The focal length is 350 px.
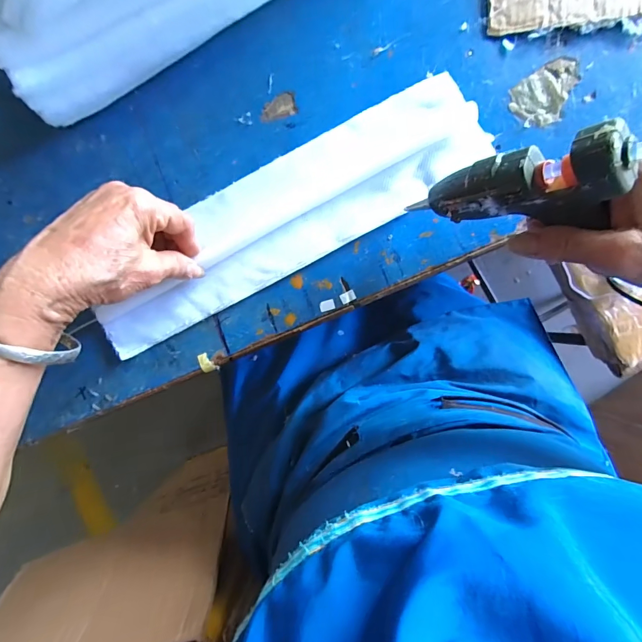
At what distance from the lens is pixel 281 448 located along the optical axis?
37.9 centimetres

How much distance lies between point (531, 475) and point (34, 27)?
416mm

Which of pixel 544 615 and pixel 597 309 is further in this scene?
pixel 597 309

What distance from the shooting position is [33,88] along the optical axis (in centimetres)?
24.4

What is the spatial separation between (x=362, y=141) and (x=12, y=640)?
0.67 m

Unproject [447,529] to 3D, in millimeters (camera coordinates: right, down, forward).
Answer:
(59, 97, 163)

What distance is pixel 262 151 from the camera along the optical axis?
0.29 meters

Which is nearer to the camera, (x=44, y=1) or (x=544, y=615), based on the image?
(x=544, y=615)

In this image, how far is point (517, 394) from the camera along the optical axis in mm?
356

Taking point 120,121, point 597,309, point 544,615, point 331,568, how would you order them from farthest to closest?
point 597,309 → point 120,121 → point 331,568 → point 544,615

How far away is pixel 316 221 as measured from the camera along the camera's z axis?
11.38 inches

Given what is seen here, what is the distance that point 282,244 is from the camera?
0.954 ft

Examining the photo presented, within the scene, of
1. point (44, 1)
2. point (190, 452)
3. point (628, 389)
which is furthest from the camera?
point (190, 452)

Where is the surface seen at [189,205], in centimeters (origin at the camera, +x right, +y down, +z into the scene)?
(-11.2, -9.8, 29.7)

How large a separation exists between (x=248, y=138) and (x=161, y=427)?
3.559 ft

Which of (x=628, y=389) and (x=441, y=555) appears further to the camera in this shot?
(x=628, y=389)

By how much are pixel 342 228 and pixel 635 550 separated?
0.828 feet

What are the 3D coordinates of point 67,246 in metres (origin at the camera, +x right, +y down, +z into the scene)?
(-0.142, -0.042, 0.196)

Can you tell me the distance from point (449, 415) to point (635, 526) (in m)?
0.15

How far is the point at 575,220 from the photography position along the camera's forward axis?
8.22 inches

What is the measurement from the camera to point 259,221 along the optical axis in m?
0.29

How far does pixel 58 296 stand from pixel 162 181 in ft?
0.49

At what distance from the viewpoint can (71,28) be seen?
0.23 metres
